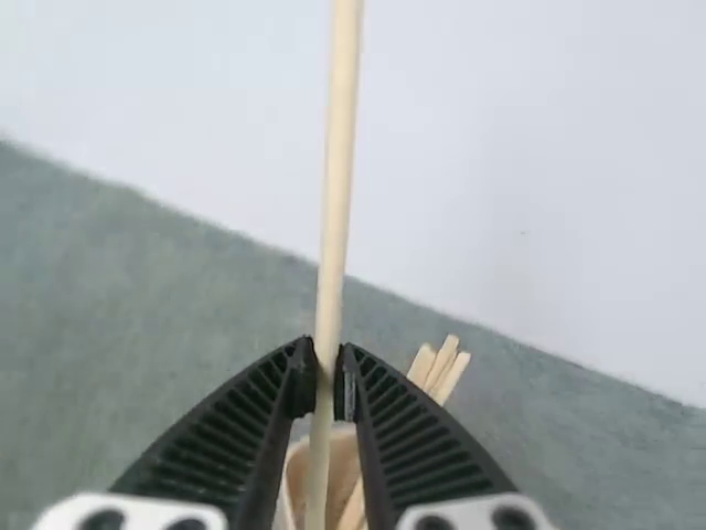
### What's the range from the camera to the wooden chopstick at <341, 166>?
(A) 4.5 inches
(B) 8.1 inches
(A) 4.5 inches

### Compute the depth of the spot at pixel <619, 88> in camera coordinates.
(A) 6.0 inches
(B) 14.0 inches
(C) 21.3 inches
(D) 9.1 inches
(B) 14.0 inches

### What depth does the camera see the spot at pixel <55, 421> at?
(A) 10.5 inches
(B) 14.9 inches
(B) 14.9 inches

